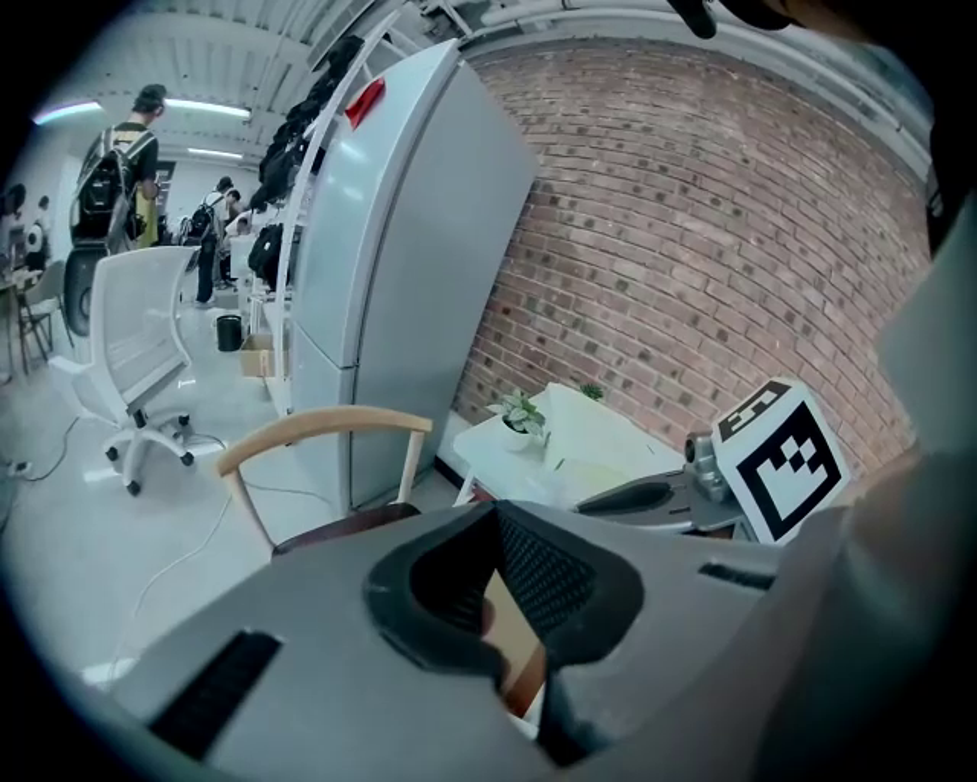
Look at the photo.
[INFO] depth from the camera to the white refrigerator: 45.2 centimetres
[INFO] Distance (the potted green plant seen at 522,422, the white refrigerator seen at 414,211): 53.7 centimetres
